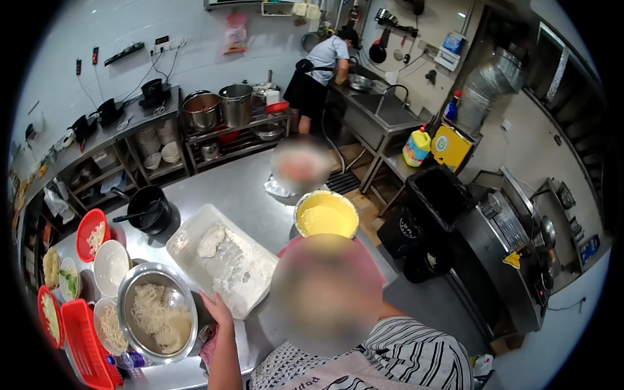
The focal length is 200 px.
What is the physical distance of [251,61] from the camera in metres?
1.714

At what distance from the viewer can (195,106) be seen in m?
1.437

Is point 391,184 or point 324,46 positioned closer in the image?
point 324,46

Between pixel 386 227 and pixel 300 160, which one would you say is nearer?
pixel 300 160

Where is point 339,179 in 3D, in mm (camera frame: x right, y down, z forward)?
(261, -80, 2024)

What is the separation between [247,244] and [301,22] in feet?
6.930

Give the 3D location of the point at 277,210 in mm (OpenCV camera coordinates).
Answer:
(-149, 97, 811)

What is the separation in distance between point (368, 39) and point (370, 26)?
0.186m

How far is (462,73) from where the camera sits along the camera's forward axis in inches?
43.63

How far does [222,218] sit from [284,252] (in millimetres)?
263

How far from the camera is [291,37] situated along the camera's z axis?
1.666 meters

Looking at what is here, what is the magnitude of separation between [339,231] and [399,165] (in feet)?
3.315

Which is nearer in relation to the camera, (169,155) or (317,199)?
(317,199)

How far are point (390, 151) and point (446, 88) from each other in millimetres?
838

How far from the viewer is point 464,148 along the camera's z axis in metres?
1.144

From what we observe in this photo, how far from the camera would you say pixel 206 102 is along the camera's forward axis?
1508 mm

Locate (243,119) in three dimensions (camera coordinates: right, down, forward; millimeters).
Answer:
(-617, -602, 1621)

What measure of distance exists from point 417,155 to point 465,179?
24.87 inches

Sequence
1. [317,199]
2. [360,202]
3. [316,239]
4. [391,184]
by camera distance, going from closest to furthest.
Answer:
[316,239]
[317,199]
[360,202]
[391,184]

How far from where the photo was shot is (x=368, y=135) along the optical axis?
5.353ft

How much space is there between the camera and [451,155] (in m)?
1.255

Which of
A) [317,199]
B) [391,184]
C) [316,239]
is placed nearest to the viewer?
[316,239]

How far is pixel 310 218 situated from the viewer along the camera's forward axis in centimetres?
79.2
